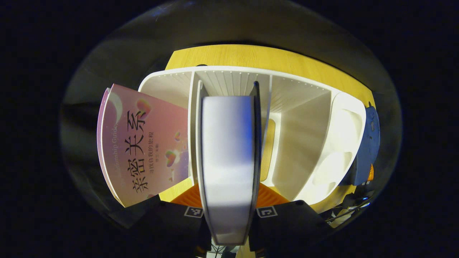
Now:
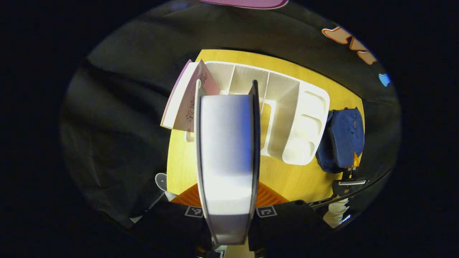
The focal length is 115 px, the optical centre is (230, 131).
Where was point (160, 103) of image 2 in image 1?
hidden
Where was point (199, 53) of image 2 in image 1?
[170, 57]
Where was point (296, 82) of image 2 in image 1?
[320, 90]
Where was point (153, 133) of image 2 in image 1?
hidden
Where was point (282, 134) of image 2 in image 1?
[295, 172]
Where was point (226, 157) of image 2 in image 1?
moved
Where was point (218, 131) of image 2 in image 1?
moved
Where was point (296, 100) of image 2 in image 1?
[322, 124]
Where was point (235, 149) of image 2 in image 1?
moved
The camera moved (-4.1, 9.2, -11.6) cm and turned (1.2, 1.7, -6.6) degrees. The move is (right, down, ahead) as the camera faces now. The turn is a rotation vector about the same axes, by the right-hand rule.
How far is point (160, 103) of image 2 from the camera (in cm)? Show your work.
Match in image 1: hidden, so can't triangulate
Depth ~ 56.5 cm
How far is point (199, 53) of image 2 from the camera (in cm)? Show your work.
Match in image 1: (170, 57)
Lens distortion: too large to triangulate
Depth ~ 39.8 cm
